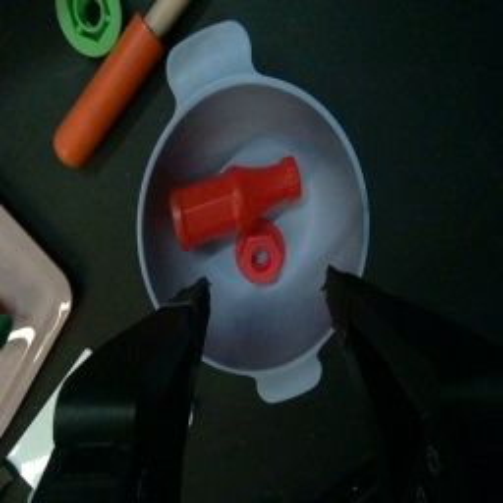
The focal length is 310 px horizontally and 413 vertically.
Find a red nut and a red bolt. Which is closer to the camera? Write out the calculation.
Red nut: pixel (260, 252), depth ~ 20.6 cm
Red bolt: pixel (234, 199), depth ~ 17.4 cm
Comparison: 17.4 < 20.6
Answer: red bolt
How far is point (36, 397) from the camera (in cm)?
23.4
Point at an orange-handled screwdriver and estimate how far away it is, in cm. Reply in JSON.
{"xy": [138, 50], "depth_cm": 16.9}
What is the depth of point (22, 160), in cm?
19.7
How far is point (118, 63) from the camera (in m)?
0.170
